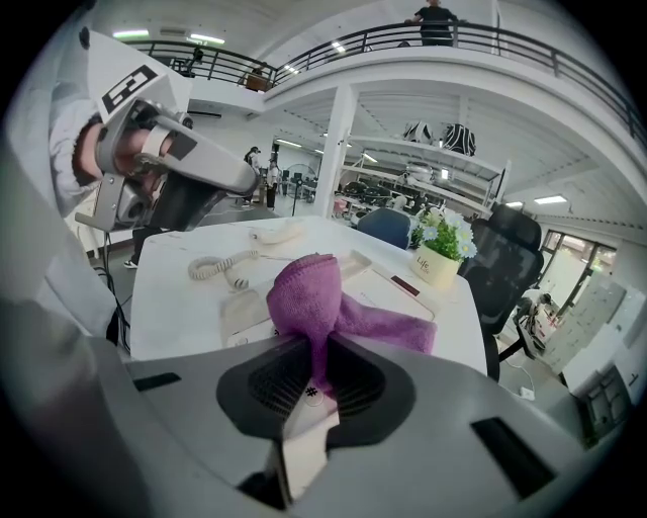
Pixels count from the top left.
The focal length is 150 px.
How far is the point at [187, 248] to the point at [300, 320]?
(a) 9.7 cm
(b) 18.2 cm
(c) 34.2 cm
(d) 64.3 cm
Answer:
c
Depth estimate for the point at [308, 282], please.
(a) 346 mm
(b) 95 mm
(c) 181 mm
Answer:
b
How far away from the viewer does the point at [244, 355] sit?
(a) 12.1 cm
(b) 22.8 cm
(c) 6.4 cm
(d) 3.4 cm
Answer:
c
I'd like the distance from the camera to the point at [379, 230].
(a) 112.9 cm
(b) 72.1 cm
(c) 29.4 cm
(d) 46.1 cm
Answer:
a
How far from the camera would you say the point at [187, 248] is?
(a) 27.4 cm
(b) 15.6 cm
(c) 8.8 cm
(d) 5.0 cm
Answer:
a
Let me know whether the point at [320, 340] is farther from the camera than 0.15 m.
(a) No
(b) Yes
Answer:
a
